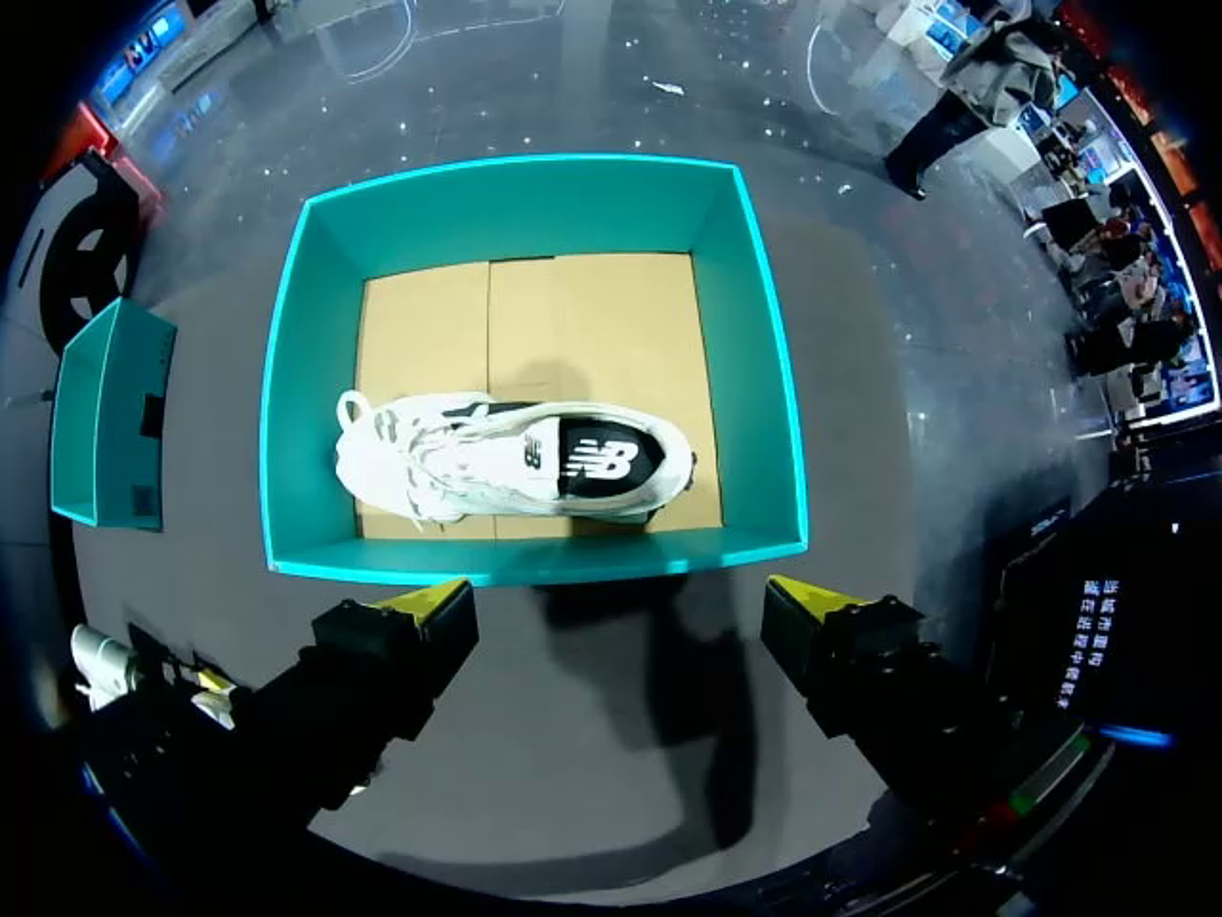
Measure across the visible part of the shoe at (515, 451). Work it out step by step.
True size ≈ 7.4 cm
Edges: (515, 404), (515, 514)
Size in pixels = 514 - 404 = 110 px
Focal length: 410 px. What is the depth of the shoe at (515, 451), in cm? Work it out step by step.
Depth = focal length · true size / size in pixels = 410 · 7.4 / 110 = 27.6 cm
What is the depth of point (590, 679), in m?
0.34
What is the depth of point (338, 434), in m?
0.31
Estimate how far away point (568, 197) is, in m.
0.29
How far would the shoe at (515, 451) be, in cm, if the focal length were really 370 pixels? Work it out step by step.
Depth = focal length · true size / size in pixels = 370 · 7.4 / 110 = 24.9 cm
